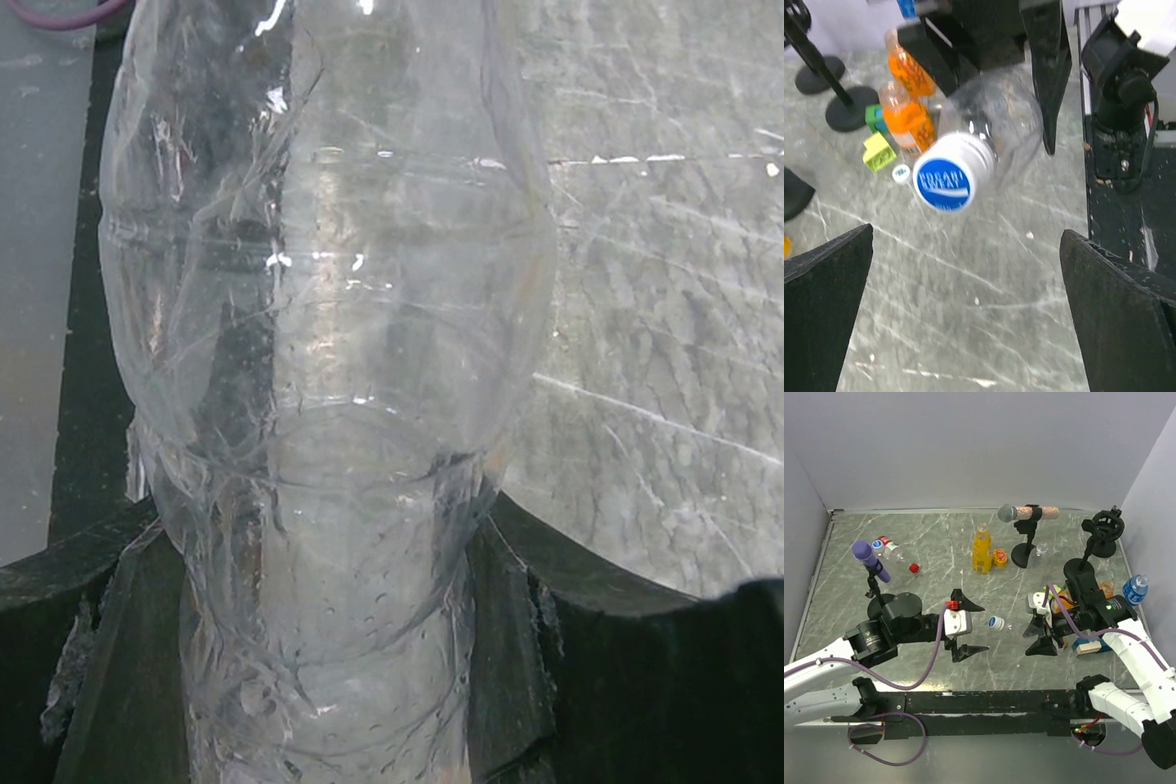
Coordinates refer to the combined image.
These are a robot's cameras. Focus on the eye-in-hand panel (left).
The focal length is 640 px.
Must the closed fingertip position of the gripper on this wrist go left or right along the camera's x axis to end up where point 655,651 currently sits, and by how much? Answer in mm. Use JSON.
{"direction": "right", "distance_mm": 32}

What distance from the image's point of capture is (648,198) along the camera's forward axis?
1.092ft

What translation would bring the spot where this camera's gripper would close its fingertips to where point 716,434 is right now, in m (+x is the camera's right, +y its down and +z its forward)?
(0.167, 0.002, 0.163)

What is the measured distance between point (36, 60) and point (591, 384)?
0.381 metres

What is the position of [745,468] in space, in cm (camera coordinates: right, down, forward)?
(16.5, 3.6, 30.8)

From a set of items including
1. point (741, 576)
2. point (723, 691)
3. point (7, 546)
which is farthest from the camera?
point (7, 546)

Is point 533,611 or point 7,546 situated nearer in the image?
point 533,611

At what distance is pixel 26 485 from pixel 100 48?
263 millimetres

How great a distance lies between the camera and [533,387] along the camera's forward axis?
0.323 meters

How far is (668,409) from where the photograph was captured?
315 mm

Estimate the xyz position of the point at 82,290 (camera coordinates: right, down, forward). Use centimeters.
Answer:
(-17.5, -5.8, 35.2)

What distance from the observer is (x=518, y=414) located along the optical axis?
0.322 metres

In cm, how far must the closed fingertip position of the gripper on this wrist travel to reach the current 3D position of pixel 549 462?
19.1

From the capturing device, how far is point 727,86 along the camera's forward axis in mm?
338

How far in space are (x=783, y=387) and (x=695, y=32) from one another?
193mm

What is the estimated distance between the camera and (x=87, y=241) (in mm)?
356

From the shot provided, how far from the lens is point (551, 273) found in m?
0.330

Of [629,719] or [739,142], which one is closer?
[629,719]

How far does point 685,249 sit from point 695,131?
0.064 meters

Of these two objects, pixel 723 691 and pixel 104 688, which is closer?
pixel 723 691

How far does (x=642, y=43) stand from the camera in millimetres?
347

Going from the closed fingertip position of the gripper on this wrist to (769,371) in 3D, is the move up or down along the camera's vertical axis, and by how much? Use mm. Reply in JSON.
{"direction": "up", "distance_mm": 28}

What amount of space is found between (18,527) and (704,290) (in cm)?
37.5

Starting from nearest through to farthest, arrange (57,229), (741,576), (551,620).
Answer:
(551,620) < (741,576) < (57,229)

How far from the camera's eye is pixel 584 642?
5.6 centimetres

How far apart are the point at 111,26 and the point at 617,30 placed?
0.295 metres

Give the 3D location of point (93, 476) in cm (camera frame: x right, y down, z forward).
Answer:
(-15.9, 4.5, 33.3)
